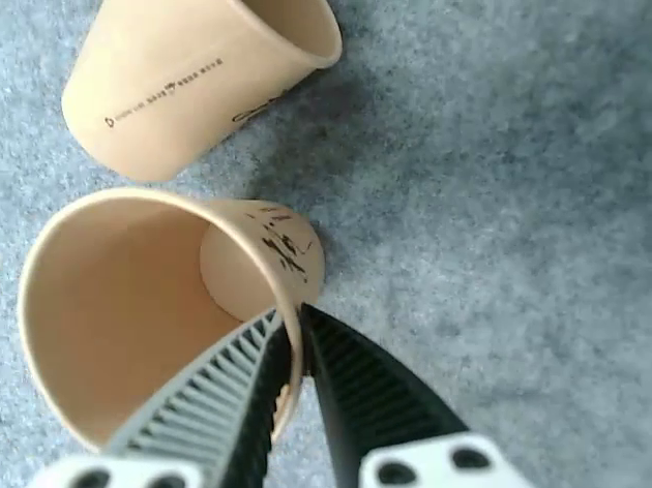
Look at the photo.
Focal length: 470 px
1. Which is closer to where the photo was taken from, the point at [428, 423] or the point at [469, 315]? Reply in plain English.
The point at [428, 423].
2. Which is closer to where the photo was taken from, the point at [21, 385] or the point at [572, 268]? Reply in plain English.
The point at [572, 268].
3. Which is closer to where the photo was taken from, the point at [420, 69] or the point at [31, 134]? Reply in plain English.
The point at [420, 69].
